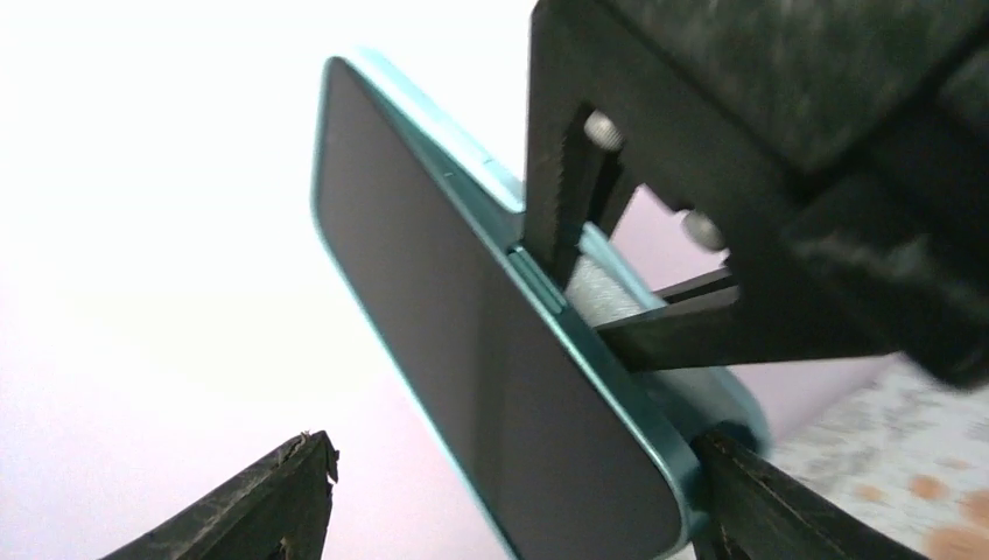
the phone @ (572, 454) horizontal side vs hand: Right.
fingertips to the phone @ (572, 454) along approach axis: 7 millimetres.
